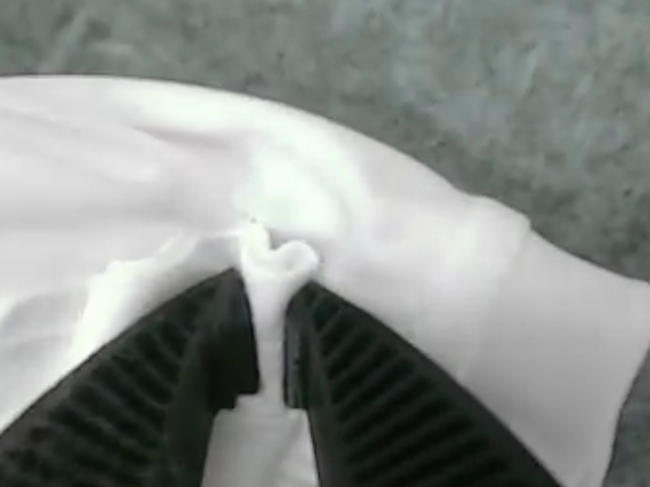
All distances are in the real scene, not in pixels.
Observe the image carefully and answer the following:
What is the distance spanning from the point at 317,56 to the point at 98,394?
4.8 cm

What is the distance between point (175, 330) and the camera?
0.111 meters

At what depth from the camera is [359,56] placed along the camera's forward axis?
0.346 feet

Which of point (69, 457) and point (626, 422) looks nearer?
point (69, 457)

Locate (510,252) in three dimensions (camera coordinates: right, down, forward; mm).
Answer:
(24, 1, 114)

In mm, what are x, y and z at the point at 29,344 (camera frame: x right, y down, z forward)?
(-40, 14, 119)

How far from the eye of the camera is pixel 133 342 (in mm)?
108

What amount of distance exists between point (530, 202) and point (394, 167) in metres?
0.019

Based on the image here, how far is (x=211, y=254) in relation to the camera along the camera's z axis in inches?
4.54

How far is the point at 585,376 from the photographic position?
0.120 metres

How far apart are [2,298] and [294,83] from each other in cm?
4.8

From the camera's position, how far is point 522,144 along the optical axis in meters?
0.110

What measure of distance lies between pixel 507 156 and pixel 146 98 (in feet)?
0.151

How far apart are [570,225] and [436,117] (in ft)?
0.076

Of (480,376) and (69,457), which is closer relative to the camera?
(69,457)

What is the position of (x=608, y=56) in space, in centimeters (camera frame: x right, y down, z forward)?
(3.5, -2.3, 10.5)

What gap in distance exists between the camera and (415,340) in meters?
0.118

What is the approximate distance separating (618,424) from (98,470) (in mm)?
74

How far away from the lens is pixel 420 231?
0.368 feet

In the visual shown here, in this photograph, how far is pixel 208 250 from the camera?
115mm
